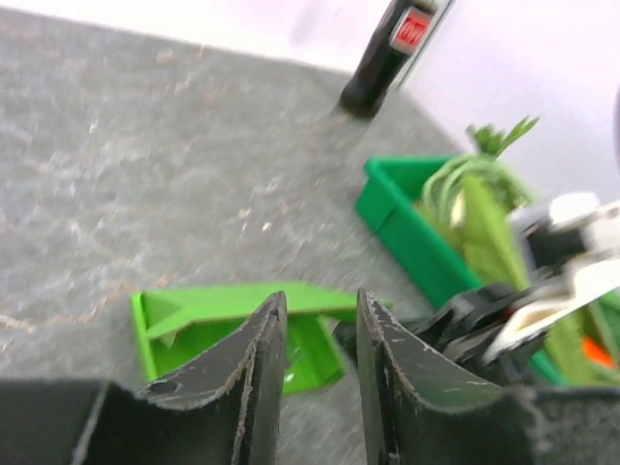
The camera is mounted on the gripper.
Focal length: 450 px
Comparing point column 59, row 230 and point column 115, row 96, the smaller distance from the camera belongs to point column 59, row 230.
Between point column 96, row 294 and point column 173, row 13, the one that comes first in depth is point column 96, row 294.
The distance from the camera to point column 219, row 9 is 65 cm.
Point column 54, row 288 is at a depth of 29 cm.
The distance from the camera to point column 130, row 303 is 31 cm.
